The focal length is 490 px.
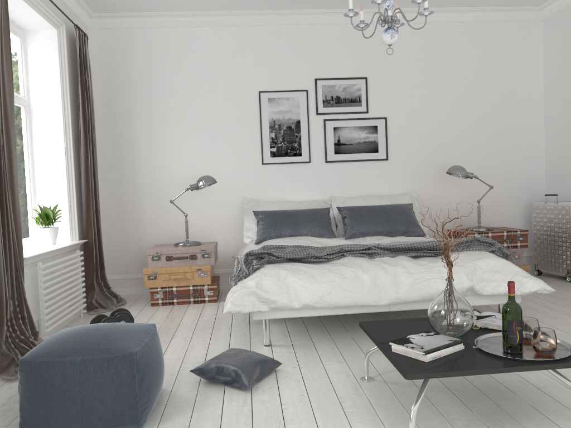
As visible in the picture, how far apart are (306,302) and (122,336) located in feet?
4.14

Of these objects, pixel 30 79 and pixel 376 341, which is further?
pixel 30 79

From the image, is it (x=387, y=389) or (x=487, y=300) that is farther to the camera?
(x=487, y=300)

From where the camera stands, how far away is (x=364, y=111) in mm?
5567

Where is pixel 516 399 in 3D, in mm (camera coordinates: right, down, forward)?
(1109, 892, 2372)

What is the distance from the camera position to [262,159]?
216 inches

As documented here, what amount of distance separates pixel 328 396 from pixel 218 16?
4309 mm

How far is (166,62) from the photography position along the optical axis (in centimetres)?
539

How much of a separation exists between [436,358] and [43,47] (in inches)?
168

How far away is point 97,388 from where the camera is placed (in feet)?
6.99

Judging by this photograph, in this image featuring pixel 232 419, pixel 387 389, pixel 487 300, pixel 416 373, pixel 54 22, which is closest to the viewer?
pixel 416 373

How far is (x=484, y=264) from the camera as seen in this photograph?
3.43 metres

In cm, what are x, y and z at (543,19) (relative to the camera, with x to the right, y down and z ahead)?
(296, -223, 567)

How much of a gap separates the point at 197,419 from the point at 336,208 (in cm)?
336

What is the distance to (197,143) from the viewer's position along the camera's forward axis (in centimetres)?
545

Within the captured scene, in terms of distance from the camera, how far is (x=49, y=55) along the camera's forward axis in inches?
177

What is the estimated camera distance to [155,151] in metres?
5.42

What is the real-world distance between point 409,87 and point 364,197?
1383mm

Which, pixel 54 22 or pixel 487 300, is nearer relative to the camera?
pixel 487 300

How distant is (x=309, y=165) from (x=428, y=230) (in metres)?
1.56

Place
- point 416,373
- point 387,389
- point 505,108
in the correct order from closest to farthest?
point 416,373 < point 387,389 < point 505,108

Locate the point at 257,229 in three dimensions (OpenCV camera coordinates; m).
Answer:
(-0.28, 0.16, 4.99)

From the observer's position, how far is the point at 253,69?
546 centimetres
